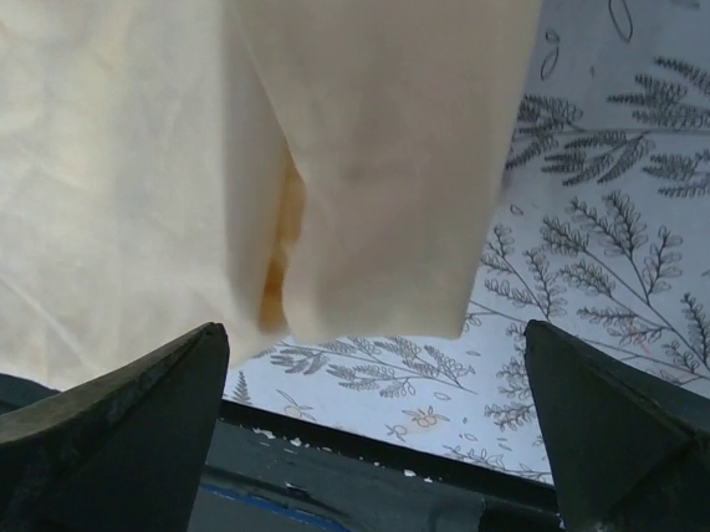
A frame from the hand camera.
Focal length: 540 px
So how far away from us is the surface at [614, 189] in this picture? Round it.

15 cm, roughly.

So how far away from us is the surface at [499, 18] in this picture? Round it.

12 cm, roughly.

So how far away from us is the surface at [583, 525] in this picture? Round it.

11 cm, roughly.

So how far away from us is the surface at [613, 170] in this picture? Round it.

15 cm, roughly.

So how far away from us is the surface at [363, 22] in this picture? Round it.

13 cm, roughly.

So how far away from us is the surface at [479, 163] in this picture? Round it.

13 cm, roughly.

